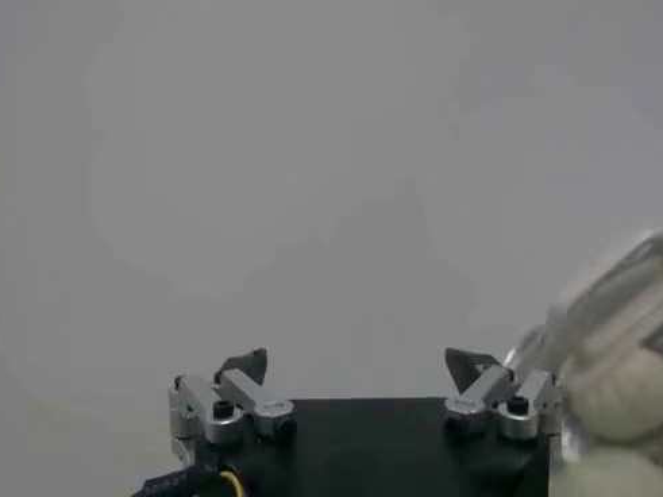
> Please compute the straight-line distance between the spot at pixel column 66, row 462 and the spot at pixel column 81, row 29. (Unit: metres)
0.569 m.
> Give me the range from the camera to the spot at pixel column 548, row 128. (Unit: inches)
23.2 in.
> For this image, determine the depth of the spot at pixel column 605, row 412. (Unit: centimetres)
31.9 cm.
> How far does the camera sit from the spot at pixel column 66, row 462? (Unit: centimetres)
56.0 cm.
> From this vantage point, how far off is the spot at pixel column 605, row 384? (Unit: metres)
0.325 m.
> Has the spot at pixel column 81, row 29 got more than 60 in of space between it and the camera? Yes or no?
No.
